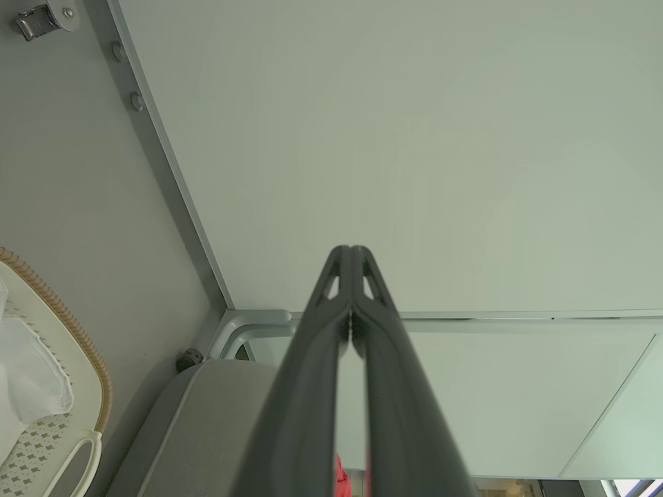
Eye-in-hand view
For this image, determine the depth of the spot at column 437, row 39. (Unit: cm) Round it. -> 51 cm
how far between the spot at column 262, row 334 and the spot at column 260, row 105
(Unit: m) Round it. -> 0.61 m
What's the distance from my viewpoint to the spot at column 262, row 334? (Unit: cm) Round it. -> 95 cm
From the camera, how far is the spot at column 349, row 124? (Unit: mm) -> 606 mm
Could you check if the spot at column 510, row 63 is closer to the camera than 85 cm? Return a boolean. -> true
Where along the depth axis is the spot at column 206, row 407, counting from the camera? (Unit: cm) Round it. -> 66 cm
